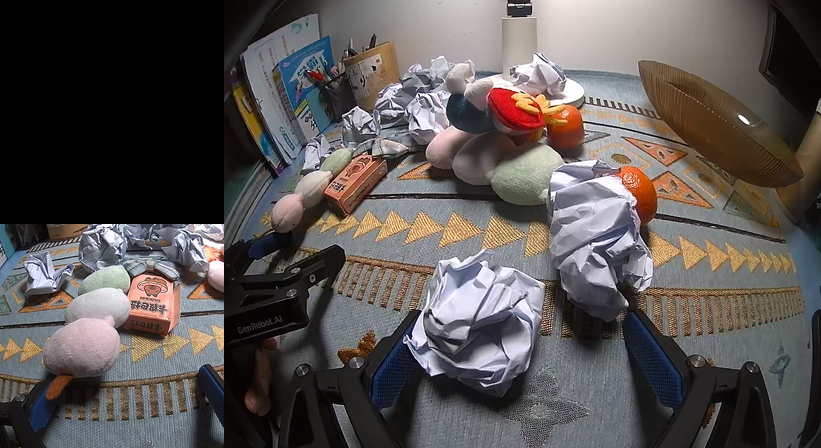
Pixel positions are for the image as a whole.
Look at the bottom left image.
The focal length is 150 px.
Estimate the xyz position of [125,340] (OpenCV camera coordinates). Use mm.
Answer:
(11, 4, 131)

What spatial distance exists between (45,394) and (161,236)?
0.759 ft

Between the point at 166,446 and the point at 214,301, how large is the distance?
0.510 feet

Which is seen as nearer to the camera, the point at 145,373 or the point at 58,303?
the point at 145,373

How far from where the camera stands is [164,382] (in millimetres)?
108

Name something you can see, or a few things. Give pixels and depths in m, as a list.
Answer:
- patterned mat (159,436): 0.088 m
- orange carton (154,307): 0.121 m
- plush skewer (84,351): 0.083 m

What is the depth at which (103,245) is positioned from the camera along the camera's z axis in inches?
6.14

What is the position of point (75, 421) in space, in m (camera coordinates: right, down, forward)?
(-0.030, 0.065, 0.101)

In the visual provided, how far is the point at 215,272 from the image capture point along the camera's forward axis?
0.132 m

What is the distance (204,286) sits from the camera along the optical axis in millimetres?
155

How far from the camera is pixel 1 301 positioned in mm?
184

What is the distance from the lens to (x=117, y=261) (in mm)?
175

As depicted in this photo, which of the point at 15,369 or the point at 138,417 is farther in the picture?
the point at 15,369

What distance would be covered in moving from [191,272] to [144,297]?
100 mm

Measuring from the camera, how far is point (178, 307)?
4.76 inches

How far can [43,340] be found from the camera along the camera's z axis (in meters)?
0.141

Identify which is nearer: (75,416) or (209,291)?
(75,416)

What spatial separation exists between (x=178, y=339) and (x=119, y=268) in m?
0.084
